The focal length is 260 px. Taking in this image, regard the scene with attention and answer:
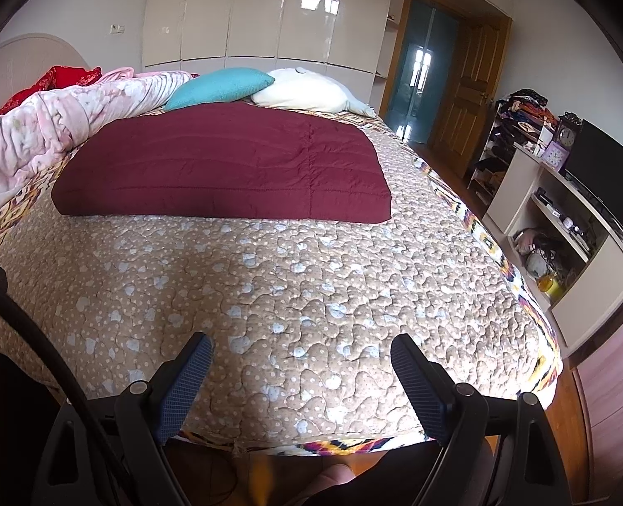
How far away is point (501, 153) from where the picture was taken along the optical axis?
1.588m

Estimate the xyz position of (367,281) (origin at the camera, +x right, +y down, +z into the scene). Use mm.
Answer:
(59, 30, 266)

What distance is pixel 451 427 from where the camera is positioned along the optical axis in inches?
2.17

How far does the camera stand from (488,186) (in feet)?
5.995

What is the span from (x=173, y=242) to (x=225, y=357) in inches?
6.16

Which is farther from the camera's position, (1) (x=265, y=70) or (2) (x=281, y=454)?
(1) (x=265, y=70)

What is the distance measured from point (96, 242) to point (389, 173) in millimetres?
535

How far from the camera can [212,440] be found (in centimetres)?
15.4

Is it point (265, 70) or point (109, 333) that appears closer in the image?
point (109, 333)

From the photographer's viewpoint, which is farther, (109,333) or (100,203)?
(100,203)

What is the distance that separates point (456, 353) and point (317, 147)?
1.070 ft

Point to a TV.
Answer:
(601, 170)

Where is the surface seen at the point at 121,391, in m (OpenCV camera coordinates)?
(-0.158, 0.113, 0.144)

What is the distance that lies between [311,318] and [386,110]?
314.4 cm

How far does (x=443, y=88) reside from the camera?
8.075 feet

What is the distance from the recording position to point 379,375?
193 mm

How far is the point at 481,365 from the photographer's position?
204mm

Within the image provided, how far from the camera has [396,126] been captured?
2.903m
